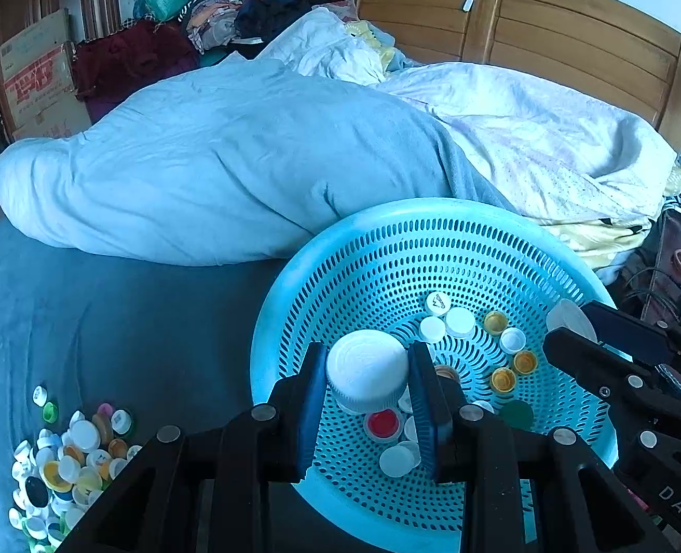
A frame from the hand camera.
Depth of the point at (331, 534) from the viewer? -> 22.8 centimeters
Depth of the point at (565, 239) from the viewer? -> 39.9 centimeters
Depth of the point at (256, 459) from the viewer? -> 6.4 centimeters
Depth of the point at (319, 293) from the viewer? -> 33.0 centimeters
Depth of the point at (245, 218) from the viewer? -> 47.2 centimeters
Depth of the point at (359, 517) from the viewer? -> 16.7 centimeters
